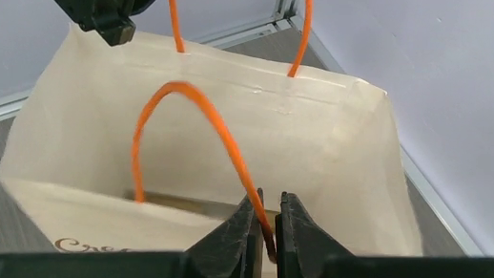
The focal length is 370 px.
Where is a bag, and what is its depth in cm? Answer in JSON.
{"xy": [314, 133], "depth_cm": 30.0}
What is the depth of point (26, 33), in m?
0.463
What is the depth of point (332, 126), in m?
0.290
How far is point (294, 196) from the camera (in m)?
0.136
